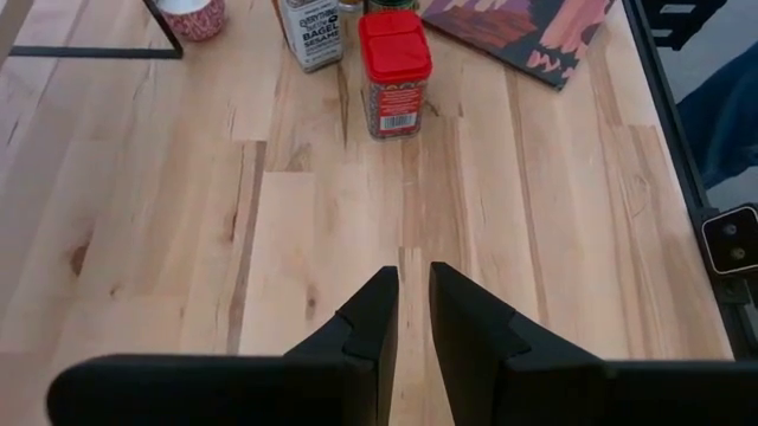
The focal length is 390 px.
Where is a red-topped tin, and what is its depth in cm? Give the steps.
Location: (391, 30)
Edges: (366, 76), (430, 71)
Span in the image = sqrt((430 - 366)^2 + (76 - 71)^2) = 64 px
Physical span: about 4.6 cm
Distance = focal length * physical span / span in the image = 390 * 4.6 / 64 = 28.0 cm
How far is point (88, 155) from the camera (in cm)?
33.4
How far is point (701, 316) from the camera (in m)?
0.290
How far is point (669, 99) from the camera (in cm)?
36.6
